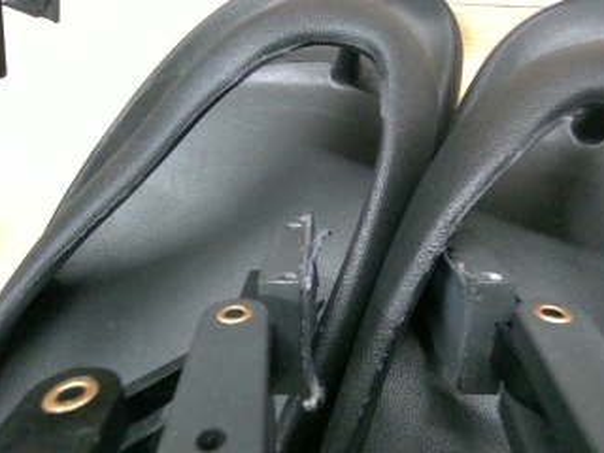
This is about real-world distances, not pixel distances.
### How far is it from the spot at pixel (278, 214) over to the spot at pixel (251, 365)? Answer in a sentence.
The spot at pixel (278, 214) and the spot at pixel (251, 365) sit about 111 mm from each other.

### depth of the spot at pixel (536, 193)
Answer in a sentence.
The range from the camera to the spot at pixel (536, 193) is 137 mm.

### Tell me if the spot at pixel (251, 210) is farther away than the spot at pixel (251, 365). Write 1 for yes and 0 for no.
1

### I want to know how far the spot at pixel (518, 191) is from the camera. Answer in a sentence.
The spot at pixel (518, 191) is at a depth of 140 mm.

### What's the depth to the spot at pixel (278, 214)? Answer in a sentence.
The distance between the lens and the spot at pixel (278, 214) is 169 mm.

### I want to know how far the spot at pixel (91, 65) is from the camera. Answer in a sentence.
From where the picture was taken, the spot at pixel (91, 65) is about 257 mm away.

